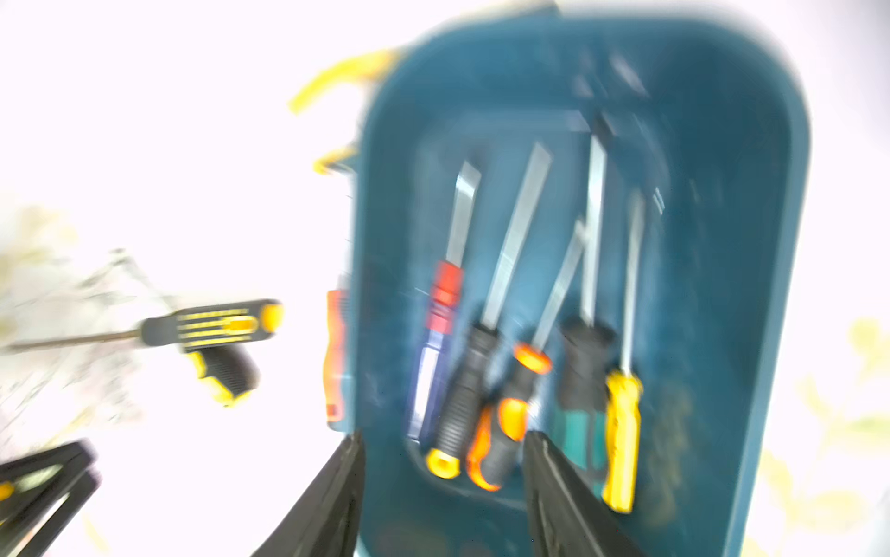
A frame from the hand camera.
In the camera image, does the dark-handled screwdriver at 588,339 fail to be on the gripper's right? no
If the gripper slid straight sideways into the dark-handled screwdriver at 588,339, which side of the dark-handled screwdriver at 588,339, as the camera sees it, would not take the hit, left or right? right
